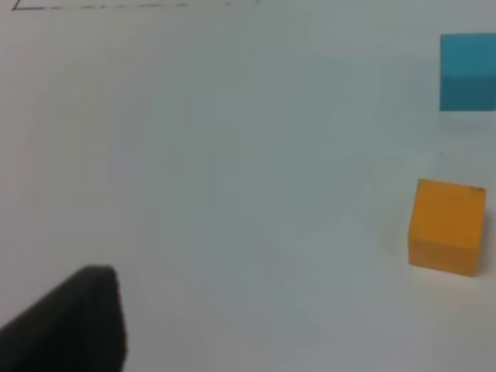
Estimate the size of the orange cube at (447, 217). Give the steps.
Real size ≈ 5.4 cm
Endpoints: (440, 270), (452, 183)
Size in pixels = sqrt((452 - 440)^2 + (270 - 183)^2) = 88 px
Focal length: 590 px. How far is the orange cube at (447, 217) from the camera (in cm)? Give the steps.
Depth = focal length * real size / size in pixels = 590 * 5.4 / 88 = 36.2 cm
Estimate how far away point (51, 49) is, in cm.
55.8
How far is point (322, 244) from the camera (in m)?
0.39
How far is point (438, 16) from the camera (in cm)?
50.7
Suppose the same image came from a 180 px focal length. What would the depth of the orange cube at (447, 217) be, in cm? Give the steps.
Depth = focal length * real size / size in pixels = 180 * 5.4 / 88 = 11.0 cm
